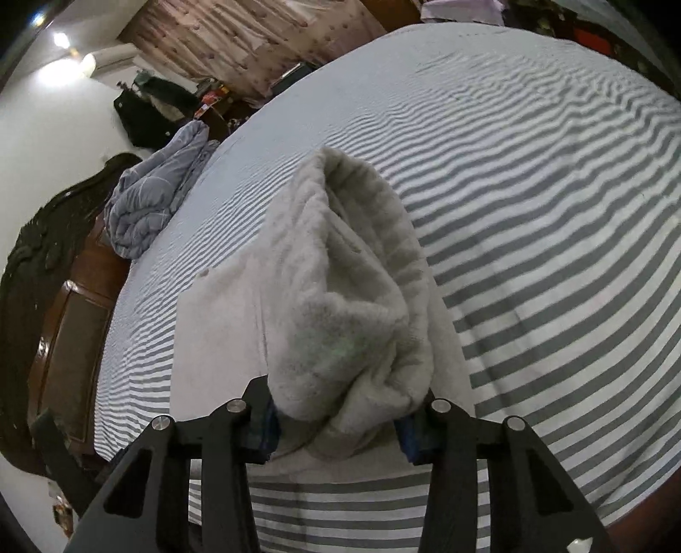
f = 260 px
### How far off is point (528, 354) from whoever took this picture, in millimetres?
112 millimetres

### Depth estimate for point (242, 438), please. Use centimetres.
6.8 centimetres

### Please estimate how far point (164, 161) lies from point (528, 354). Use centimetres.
136.4 centimetres

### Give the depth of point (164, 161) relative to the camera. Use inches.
36.0 inches

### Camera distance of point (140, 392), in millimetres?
366 millimetres

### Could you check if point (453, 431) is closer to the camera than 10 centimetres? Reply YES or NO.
YES

